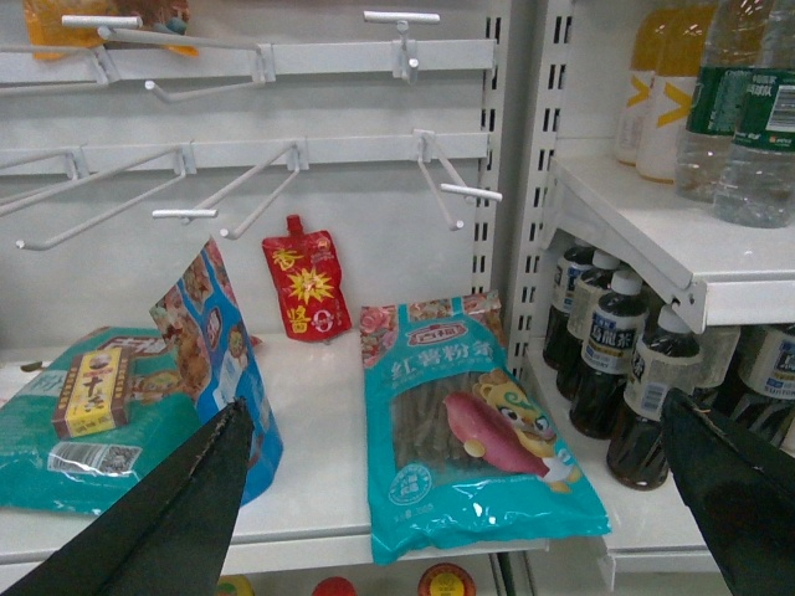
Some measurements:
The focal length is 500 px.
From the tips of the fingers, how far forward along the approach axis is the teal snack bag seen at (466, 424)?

about 11.5in

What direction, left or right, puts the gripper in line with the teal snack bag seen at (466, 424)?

right

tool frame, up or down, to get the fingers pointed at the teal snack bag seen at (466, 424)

down

